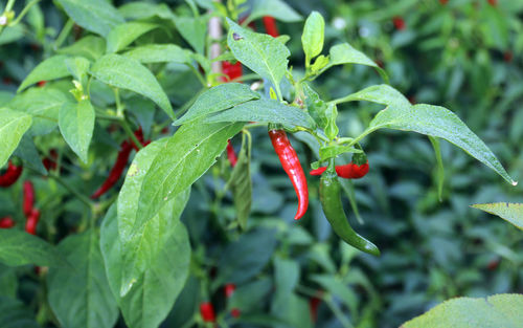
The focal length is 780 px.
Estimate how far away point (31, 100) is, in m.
0.531
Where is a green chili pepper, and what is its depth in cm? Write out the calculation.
Location: (339, 213)
Opposite edges: (321, 176), (374, 255)
Span in pixels = √((374 − 321)² + (255 − 176)²) = 95 px
Actual span ≈ 5.7 cm
Depth = focal length × actual span / span in pixels = 780 × 5.7 / 95 = 46.8 cm
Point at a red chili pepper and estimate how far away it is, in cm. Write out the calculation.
Location: (291, 168)
Opposite edges: (277, 130), (305, 211)
Span in pixels = √((305 − 277)² + (211 − 130)²) = 86 px
Actual span ≈ 5.3 cm
Depth = focal length × actual span / span in pixels = 780 × 5.3 / 86 = 48.1 cm
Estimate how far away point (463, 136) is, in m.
0.441
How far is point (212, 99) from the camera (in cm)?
44.7
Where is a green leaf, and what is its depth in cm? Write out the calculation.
Location: (150, 230)
Opposite edges: (126, 292), (154, 141)
Span in pixels = √((154 − 126)² + (292 − 141)²) = 154 px
Actual span ≈ 9.6 cm
Depth = focal length × actual span / span in pixels = 780 × 9.6 / 154 = 48.6 cm
